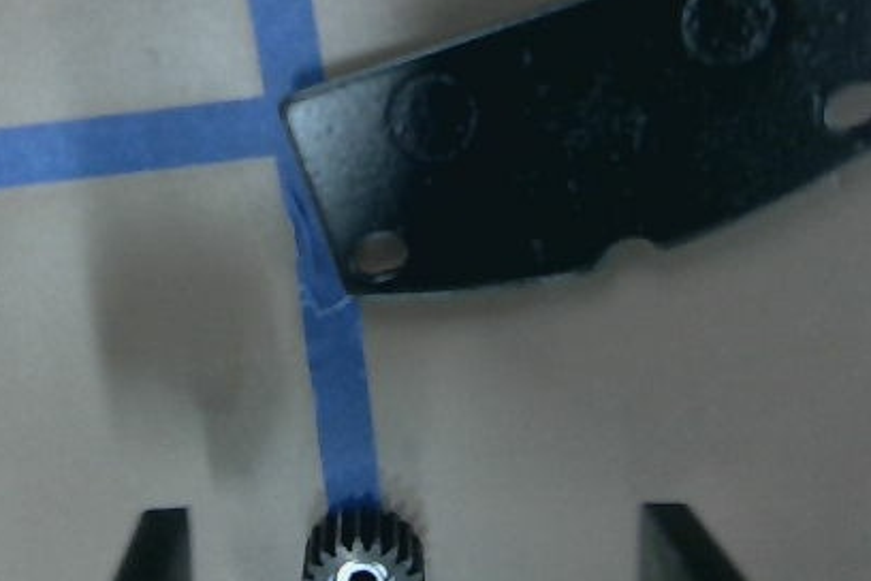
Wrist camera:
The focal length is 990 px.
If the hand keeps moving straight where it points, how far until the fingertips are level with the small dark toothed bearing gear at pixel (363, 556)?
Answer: ~0.010 m
